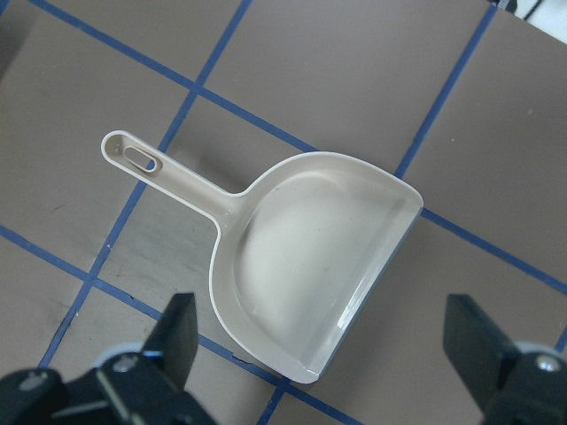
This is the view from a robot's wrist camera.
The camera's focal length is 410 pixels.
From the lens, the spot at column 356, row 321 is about 17.1 inches away.
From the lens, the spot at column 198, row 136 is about 17.8 inches away.
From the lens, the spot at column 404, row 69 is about 18.0 inches away.
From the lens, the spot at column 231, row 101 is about 17.9 inches away.
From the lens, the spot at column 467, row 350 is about 4.8 inches away.
